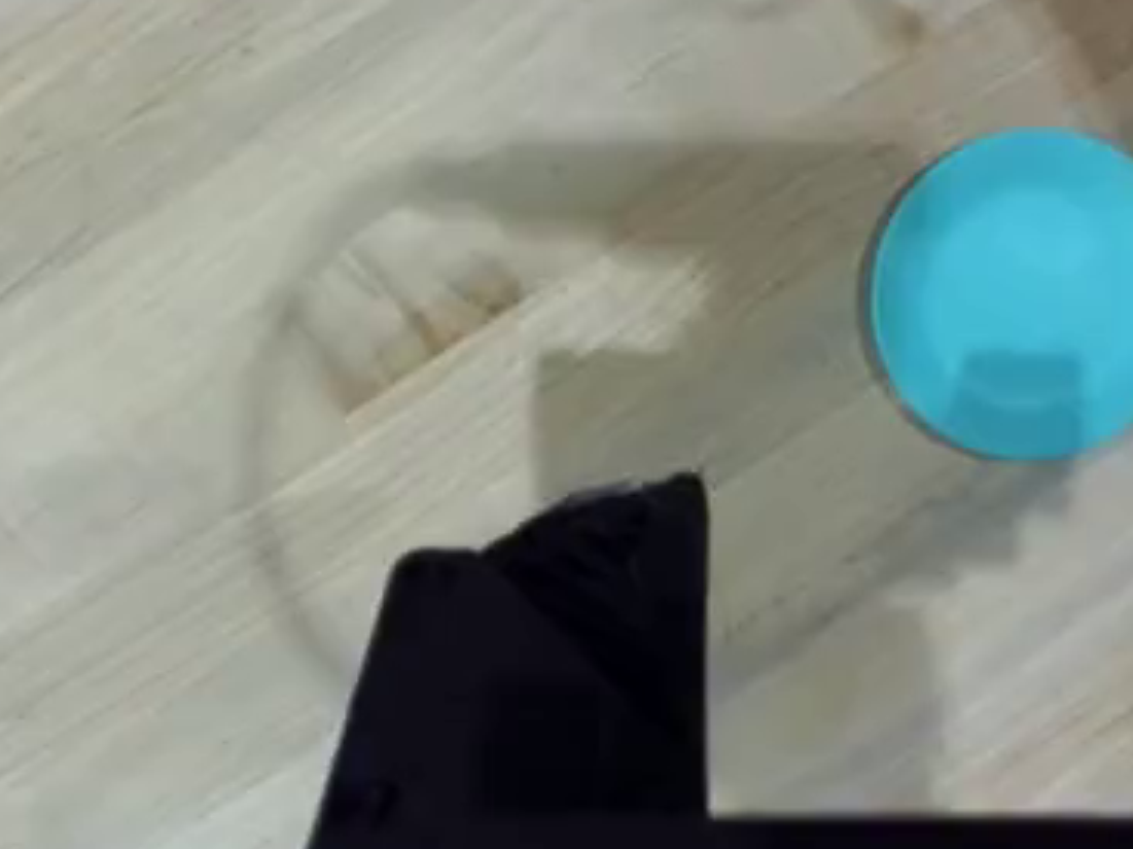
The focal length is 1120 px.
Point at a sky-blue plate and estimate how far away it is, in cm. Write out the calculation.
Pixel: (1029, 270)
Edge pixels: (1029, 131), (1029, 458)
Apparent size = 458 - 131 = 327 px
True size ≈ 11.4 cm
Depth = focal length × true size / apparent size = 1120 × 11.4 / 327 = 39.0 cm
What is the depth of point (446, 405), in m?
0.389
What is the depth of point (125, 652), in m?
0.389
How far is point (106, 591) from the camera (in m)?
0.386
